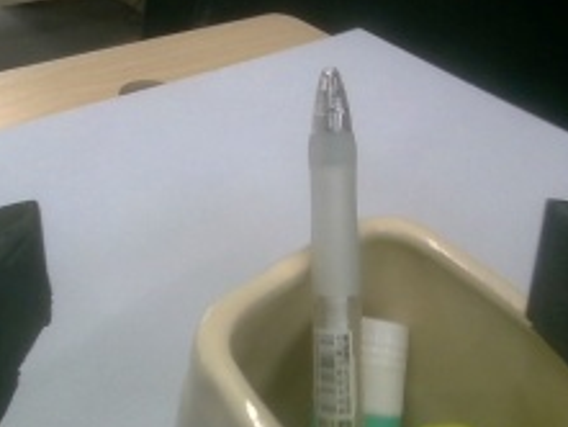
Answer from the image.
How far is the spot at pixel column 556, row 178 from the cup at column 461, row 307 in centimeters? 30.6
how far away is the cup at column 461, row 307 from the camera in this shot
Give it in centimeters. 15.6
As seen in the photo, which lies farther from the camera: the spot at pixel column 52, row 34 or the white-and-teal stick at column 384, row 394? spot at pixel column 52, row 34
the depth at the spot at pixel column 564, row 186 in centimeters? 41.3
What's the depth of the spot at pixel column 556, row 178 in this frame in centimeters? 42.0
